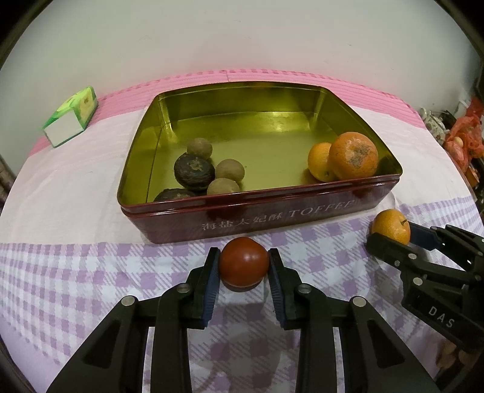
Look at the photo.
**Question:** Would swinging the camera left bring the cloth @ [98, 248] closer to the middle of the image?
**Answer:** yes

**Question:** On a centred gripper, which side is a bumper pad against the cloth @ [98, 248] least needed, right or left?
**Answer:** right

